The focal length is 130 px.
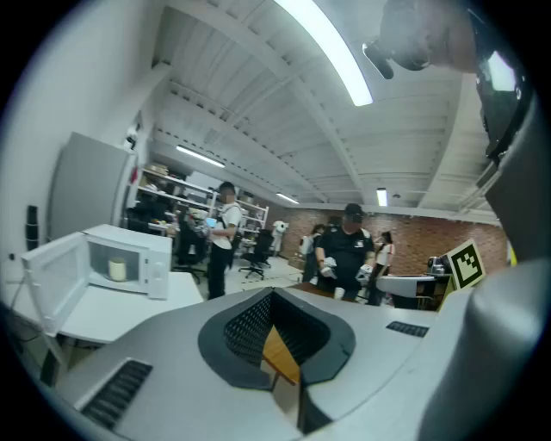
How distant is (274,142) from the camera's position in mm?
2378

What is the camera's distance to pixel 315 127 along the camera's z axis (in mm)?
1769

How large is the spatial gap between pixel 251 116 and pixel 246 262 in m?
3.662

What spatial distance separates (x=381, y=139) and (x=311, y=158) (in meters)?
1.438

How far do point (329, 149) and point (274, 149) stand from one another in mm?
1148

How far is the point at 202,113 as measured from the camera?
169.8cm

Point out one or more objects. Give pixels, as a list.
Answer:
- microwave (130,259)
- cup (117,271)

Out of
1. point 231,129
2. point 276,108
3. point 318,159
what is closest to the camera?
point 276,108

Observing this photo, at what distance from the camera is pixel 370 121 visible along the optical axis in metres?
1.285

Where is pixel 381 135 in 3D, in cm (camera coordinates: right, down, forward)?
(160.1, -127.7, 142.2)

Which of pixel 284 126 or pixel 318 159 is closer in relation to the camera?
pixel 284 126

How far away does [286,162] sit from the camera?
3048 millimetres

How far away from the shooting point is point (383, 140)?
1.499 meters

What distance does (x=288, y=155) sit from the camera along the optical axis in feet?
8.924

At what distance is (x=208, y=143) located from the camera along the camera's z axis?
2687 mm

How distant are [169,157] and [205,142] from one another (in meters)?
1.189

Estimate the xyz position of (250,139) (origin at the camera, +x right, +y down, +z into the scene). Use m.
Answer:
(-0.479, -1.608, 2.305)

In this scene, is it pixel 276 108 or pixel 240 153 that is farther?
pixel 240 153
